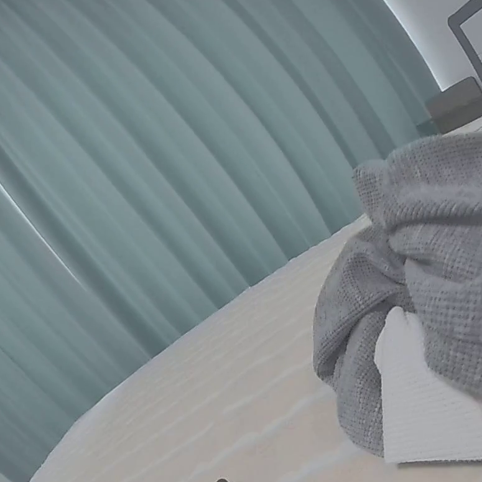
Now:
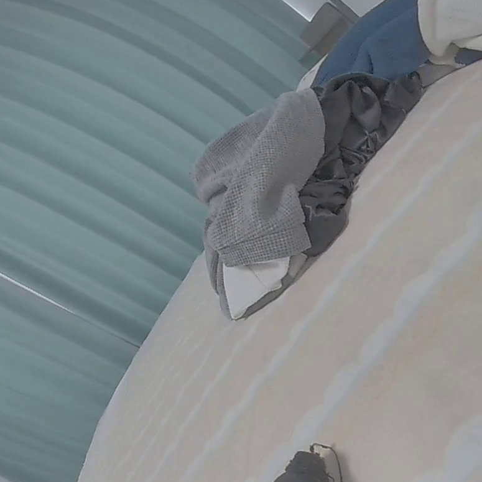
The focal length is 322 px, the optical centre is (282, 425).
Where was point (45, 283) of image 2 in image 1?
[75, 256]
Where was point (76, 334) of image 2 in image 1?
[87, 321]
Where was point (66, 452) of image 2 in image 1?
[32, 437]
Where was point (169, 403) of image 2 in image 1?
out of view
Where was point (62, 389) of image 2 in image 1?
[51, 372]
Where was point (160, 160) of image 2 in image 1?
[243, 174]
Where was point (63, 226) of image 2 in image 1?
[117, 203]
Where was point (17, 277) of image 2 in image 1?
[49, 237]
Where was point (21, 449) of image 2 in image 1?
out of view
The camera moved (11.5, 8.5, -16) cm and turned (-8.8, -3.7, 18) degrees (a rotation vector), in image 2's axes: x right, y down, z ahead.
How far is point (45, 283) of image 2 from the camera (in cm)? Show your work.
In image 1: (75, 256)
Lens distortion: too large to triangulate
Depth ≈ 130.7 cm
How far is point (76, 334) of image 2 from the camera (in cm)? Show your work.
In image 1: (87, 321)
Lens distortion: too large to triangulate
Depth ≈ 151.8 cm
